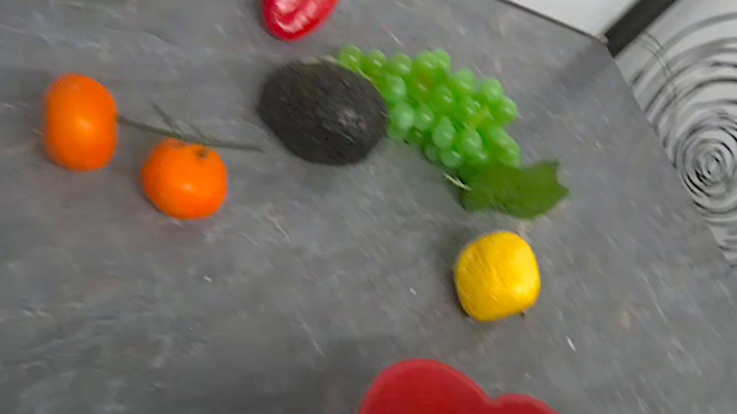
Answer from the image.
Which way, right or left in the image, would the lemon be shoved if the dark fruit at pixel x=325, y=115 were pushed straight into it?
right
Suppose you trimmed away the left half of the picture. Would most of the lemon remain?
yes
